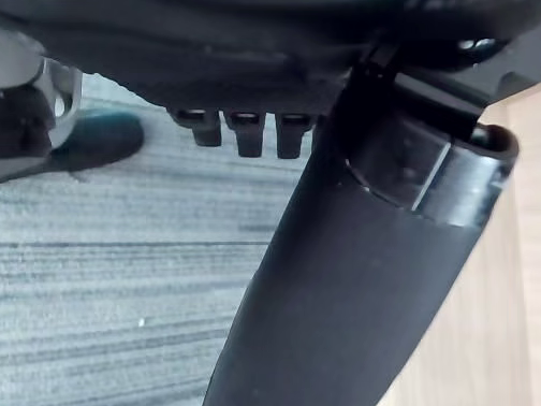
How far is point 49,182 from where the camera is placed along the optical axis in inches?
16.33

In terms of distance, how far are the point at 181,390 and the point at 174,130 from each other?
13.96 inches

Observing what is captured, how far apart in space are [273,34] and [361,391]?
6.4 centimetres

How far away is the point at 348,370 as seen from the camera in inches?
2.27

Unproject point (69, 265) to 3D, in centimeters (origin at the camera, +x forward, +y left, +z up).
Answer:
(41.2, 24.2, -7.6)

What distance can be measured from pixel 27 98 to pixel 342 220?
15.5 centimetres

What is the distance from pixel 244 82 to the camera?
2.54 inches

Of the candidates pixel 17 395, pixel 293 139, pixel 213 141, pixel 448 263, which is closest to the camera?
pixel 448 263

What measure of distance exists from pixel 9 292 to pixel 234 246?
0.262 metres

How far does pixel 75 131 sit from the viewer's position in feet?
1.316

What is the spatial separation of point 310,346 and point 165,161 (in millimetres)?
443

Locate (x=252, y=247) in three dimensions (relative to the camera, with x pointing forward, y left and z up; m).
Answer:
(0.495, 0.027, -0.068)

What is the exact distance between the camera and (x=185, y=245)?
0.461 m

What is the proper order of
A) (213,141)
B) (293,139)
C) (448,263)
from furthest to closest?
1. (213,141)
2. (293,139)
3. (448,263)

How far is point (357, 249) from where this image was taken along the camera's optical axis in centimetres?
5.0

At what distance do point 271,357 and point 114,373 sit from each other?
44.1cm

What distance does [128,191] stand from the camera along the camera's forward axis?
1.457ft

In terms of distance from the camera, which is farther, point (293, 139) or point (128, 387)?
point (128, 387)

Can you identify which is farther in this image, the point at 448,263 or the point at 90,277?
the point at 90,277

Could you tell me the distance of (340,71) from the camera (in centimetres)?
5.7

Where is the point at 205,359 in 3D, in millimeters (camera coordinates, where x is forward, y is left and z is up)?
(455, 89, -215)

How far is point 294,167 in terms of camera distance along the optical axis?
536 mm

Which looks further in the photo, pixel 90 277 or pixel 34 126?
pixel 90 277
